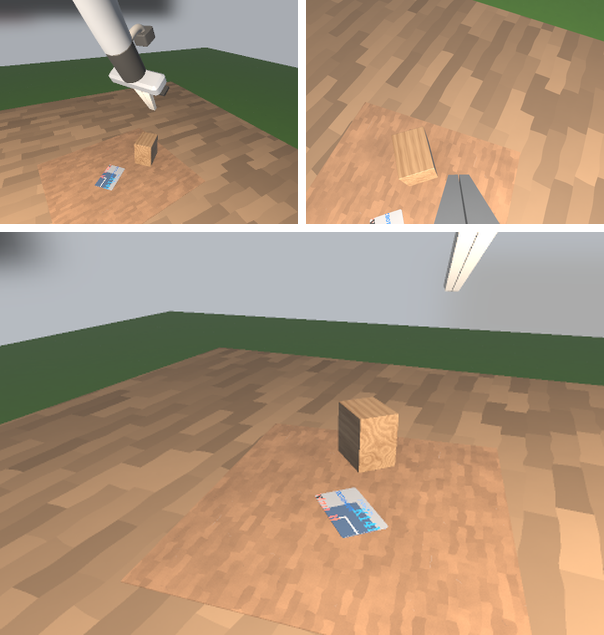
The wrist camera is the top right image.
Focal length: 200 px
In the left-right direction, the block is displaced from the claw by 6 cm to the left.
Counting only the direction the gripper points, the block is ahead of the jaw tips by 16 cm.
